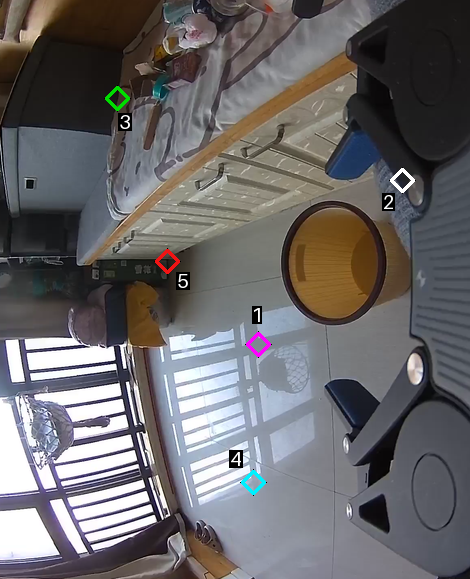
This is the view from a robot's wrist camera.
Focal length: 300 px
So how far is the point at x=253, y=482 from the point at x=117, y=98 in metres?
1.604

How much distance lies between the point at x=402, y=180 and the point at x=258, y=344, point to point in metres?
1.116

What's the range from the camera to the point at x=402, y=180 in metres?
0.061

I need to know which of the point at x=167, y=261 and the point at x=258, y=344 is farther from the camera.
point at x=167, y=261

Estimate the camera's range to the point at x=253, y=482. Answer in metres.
1.219

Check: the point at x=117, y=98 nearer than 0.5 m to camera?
No.

